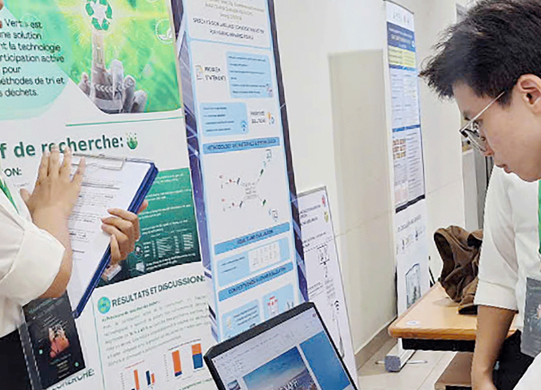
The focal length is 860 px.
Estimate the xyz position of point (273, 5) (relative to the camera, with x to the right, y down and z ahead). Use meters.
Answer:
(0.01, -0.75, 3.45)

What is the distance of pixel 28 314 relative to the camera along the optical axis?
1574 millimetres

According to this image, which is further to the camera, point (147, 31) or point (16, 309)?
point (147, 31)

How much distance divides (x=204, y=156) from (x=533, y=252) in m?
1.17

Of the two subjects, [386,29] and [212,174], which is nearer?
[212,174]

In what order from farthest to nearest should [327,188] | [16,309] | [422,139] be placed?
[422,139] > [327,188] > [16,309]

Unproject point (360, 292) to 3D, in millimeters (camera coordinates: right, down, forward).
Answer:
(497, 536, 4702)

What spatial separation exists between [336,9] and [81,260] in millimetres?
3001

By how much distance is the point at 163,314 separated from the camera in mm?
2432

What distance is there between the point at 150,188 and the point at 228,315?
0.76m

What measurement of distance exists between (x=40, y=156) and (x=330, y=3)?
2.69m

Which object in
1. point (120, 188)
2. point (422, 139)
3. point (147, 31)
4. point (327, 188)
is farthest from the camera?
point (422, 139)

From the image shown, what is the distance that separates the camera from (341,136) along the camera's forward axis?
4.53m

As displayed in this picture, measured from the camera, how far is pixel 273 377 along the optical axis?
1437mm

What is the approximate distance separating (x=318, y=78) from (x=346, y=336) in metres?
1.27

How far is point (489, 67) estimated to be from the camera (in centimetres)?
141

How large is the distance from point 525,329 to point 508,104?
75 centimetres

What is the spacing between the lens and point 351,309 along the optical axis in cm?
458

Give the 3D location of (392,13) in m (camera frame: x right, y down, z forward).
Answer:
(0.71, -1.06, 5.01)

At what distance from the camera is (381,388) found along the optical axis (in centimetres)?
442

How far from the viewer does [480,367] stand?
2140 millimetres

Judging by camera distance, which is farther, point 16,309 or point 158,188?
point 158,188

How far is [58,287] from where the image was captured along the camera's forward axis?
58.7 inches
